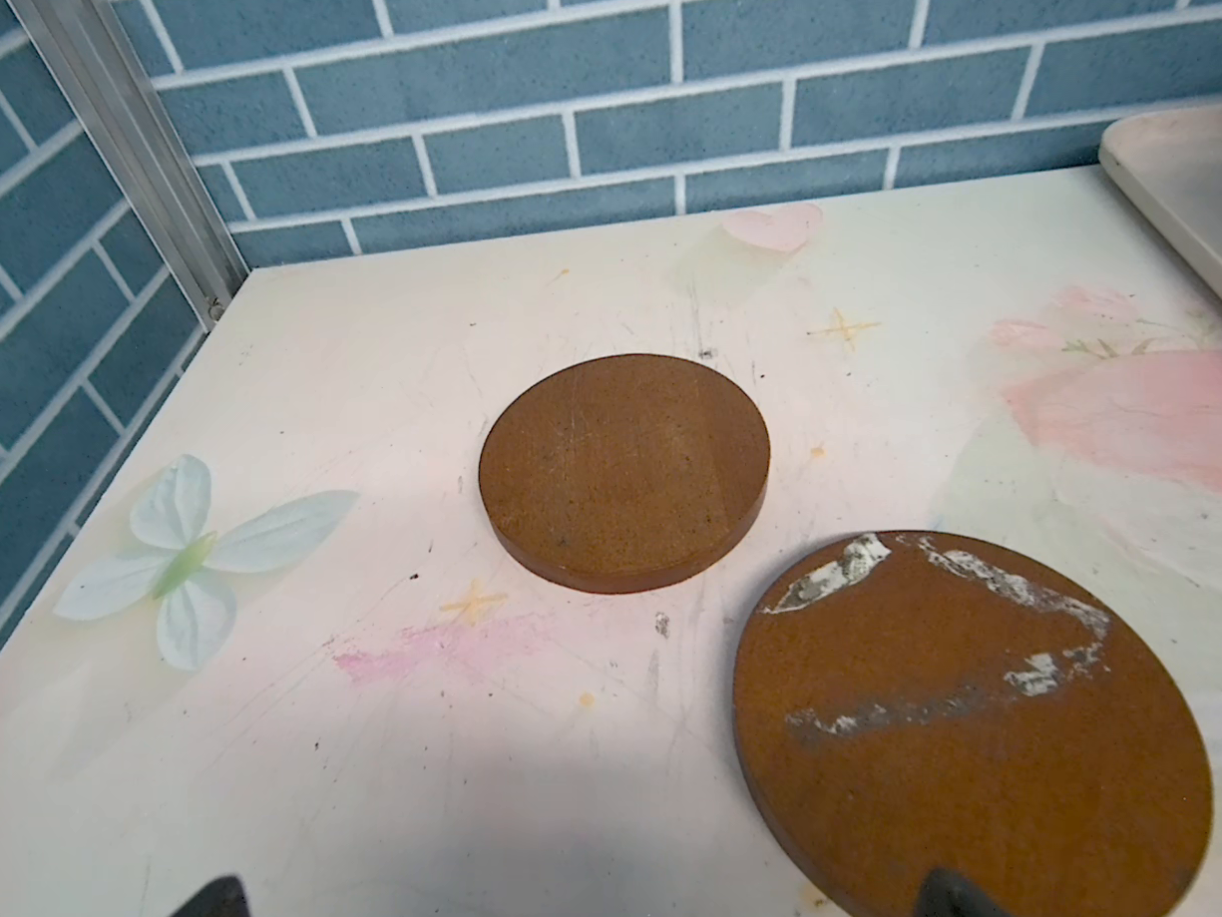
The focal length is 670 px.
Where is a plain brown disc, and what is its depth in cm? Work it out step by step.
Position in the image: (623, 471)
Edges: (480, 491), (770, 456)
Size in pixels = sqrt((770 - 480)^2 + (491 - 456)^2) = 292 px
Physical size: about 10.9 cm
Distance from the camera = focal length * physical size / size in pixels = 670 * 10.9 / 292 = 25.0 cm
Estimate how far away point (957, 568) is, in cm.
20.2
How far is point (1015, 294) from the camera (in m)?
0.30
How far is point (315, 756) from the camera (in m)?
0.21
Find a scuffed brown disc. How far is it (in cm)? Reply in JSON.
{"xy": [973, 740], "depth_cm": 17.1}
